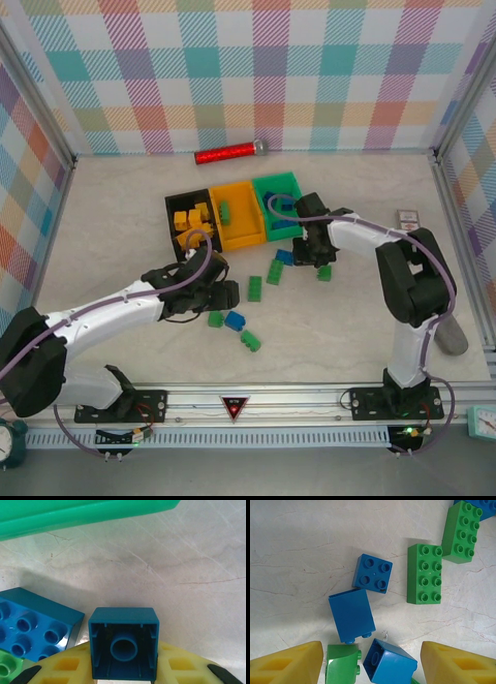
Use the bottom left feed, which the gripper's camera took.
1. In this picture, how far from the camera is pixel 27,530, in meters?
0.088 meters
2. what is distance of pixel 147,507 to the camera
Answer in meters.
0.078 meters
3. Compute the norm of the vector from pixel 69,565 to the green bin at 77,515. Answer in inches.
1.1 inches
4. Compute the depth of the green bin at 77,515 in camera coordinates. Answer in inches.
3.2 inches
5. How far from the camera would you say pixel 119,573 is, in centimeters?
8.9 centimeters
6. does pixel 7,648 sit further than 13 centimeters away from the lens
nope
